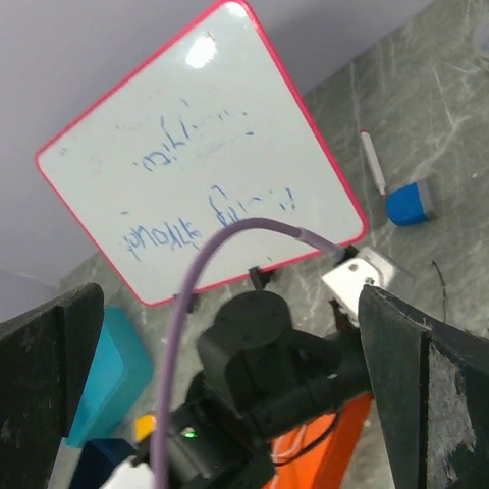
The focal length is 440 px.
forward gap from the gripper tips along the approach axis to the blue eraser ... 11 inches
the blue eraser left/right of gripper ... right
